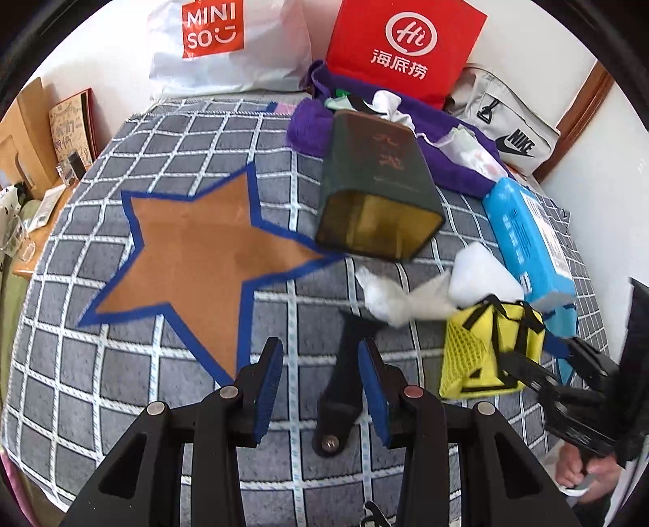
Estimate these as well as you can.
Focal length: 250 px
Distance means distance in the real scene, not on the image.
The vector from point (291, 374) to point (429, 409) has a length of 88 mm.
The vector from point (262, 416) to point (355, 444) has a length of 84 mm.
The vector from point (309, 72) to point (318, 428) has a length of 409 mm.
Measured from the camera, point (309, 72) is 265 mm away.
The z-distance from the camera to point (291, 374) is 137 mm.
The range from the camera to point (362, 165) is 143 mm.
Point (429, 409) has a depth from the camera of 66 mm.
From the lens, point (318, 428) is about 126 mm away.
